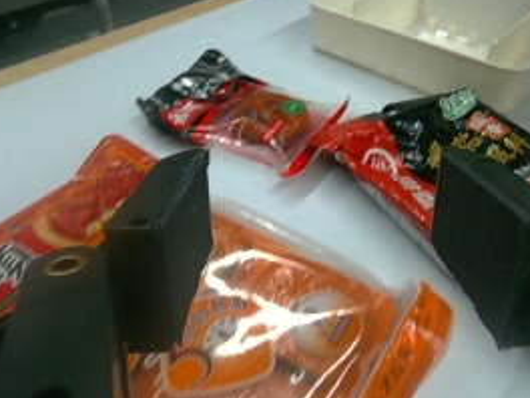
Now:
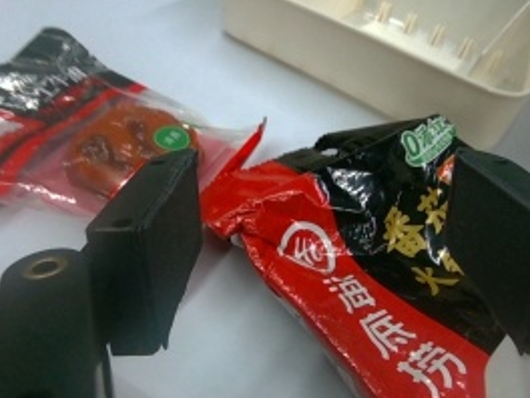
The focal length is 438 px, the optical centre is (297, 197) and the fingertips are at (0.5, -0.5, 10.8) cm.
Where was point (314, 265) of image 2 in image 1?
[384, 171]
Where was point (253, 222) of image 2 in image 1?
[348, 144]
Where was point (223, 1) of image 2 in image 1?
[314, 25]
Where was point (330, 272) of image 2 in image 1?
[394, 175]
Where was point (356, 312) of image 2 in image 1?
[410, 191]
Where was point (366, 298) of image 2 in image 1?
[416, 186]
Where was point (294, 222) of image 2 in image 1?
[371, 147]
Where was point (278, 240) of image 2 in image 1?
[362, 156]
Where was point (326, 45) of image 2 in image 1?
[388, 48]
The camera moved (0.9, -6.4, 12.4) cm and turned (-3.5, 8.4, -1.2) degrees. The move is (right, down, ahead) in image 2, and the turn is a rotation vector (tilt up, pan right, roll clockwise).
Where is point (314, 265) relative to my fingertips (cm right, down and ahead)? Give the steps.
Match in image 1: (384, 171)
Lens distortion: small
With the camera's turn undone = (384, 171) rotated by (3.5, -8.4, 1.2) degrees = (320, 146)
Disparity in y = 146 − 265 = -119 px
Pixels from centre = 146 − 197 = -51 px
Depth = (focal length × move down − pixels from centre × move ahead) / disparity = (438 × (-6.4) − (-51) × 12.4) / (-119) = (-2803.2 − (-632.4)) / (-119) = -2170.8 / (-119) = 18.2 cm
Right of the camera = (x − centre x) × depth / focal length = (314 − 297) × 18.2 / 438 = 0.7 cm
Down from the camera = (y − centre y) × depth / focal length = (265 − 197) × 18.2 / 438 = 2.8 cm
From the fingertips = (right, down, depth) − fingertips = (0.7, 2.8, 18.2) − (0.5, -0.5, 10.8) = (0.2, 3.3, 7.4) cm
Between the fingers? no
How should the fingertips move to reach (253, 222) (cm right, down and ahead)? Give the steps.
Match in image 1: (348, 144)
Lens distortion: small
With the camera's turn undone = (348, 144) rotated by (3.5, -8.4, 1.2) degrees = (285, 117)
Disparity in y = 117 − 222 = -105 px
Pixels from centre = 117 − 197 = -80 px
Depth = (focal length × move down − pixels from centre × move ahead) / disparity = (438 × (-6.4) − (-80) × 12.4) / (-105) = (-2803.2 − (-992)) / (-105) = -1811.2 / (-105) = 17.2 cm
Right of the camera = (x − centre x) × depth / focal length = (253 − 297) × 17.2 / 438 = -1.7 cm
Down from the camera = (y − centre y) × depth / focal length = (222 − 197) × 17.2 / 438 = 1.0 cm
From the fingertips = (right, down, depth) − fingertips = (-1.7, 1.0, 17.2) − (0.5, -0.5, 10.8) = (-2.2, 1.5, 6.4) cm
Between the fingers? no
